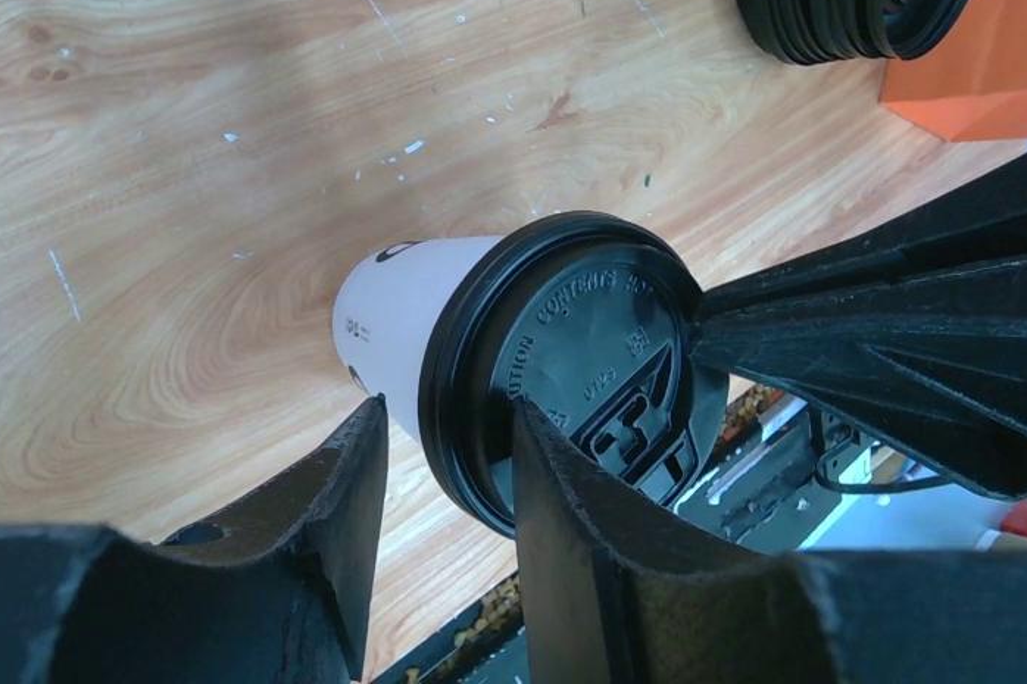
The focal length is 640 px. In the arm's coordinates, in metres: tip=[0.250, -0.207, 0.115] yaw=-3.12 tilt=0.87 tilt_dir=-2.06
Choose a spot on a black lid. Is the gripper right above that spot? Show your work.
Black lid: pixel (561, 330)
Spot straight below the gripper: (448, 411)
Offset right in the picture ≈ 0.025 m
Offset up in the picture ≈ 0.019 m
Picture right, in the arm's axes = (cos(yaw), sin(yaw)) = (cos(-3.12), sin(-3.12)) = (-1.000, -0.022)
Picture up, in the arm's axes = (-sin(yaw), cos(yaw)) = (0.022, -1.000)
Move = offset right * picture right + offset up * picture up = 0.025 * (-1.000, -0.022) + 0.019 * (0.022, -1.000) = (-0.025, -0.020) m
Goal = tip + move = (0.250, -0.207) + (-0.025, -0.020) = (0.225, -0.227) m
Distance to move = sqrt((-0.025)^2 + (-0.020)^2) = 0.032 m
Lined up (within 0.02 m)? 0.032 >= 0.02, so no
